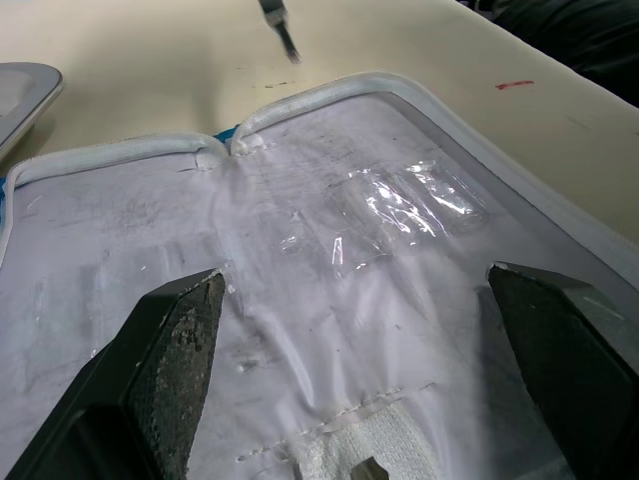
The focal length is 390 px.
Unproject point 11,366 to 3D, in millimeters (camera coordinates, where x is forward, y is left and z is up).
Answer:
(99, 79, -33)

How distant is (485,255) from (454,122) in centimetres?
5.9

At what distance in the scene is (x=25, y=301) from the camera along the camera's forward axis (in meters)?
0.111

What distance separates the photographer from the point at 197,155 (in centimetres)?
15.4

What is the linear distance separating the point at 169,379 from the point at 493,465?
64 millimetres

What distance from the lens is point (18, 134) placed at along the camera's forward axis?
0.538 feet

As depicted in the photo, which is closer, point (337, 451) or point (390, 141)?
point (337, 451)

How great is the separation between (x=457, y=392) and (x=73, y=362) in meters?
0.094

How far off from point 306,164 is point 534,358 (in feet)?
0.326

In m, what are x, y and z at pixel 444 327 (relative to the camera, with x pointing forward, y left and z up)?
(0.100, -0.032, -0.022)

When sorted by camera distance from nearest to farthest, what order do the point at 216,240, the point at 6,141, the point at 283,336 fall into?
the point at 283,336 → the point at 216,240 → the point at 6,141

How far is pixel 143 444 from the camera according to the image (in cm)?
5.7

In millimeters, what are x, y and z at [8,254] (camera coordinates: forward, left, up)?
(124, 100, -5)

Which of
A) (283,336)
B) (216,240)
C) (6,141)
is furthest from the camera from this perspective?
(6,141)

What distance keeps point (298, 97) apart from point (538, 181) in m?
0.098

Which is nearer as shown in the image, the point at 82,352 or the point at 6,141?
the point at 82,352

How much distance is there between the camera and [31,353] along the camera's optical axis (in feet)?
0.332

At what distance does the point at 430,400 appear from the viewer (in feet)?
0.287

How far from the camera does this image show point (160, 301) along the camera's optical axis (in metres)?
0.072

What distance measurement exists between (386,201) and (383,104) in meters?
0.058

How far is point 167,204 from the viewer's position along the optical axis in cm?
13.6

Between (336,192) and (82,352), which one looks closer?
(82,352)

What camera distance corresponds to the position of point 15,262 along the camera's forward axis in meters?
0.122
